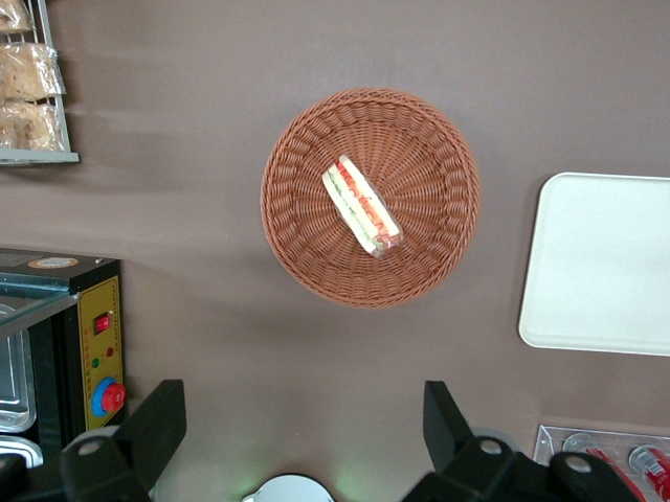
**would the round reddish-brown basket at <425, 151> be more than 100 mm across**
yep

**Which is closer to where the photo was taken from, the cream tray at <607, 261> or the sandwich at <361, 206>? Tell me briefly.**
The sandwich is the nearer one.

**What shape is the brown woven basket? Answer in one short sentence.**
The basket is round.

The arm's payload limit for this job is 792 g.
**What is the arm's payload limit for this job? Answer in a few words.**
792 g

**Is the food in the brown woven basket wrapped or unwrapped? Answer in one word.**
Wrapped

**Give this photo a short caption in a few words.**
Tabletop with packaged sandwich and toaster oven

